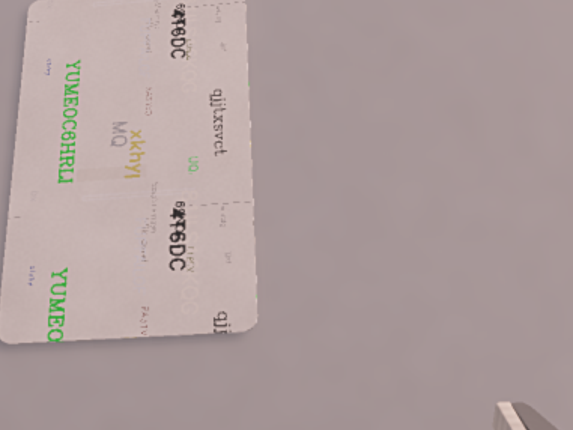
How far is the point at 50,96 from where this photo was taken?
0.176 metres

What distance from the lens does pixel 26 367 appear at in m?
0.154

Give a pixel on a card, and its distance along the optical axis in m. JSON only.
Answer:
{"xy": [131, 169], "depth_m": 0.168}

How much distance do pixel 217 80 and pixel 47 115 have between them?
0.040m

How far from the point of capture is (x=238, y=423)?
0.148m

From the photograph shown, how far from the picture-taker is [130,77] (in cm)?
17.6

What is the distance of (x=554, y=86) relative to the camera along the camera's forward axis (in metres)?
0.170

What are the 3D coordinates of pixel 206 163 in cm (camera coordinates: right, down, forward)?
(-1.7, -1.1, 16.7)

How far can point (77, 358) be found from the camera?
0.154 m

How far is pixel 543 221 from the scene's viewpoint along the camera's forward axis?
15.9 cm

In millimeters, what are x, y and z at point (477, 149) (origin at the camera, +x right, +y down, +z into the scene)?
(40, -14, 166)

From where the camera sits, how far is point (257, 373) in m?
0.151
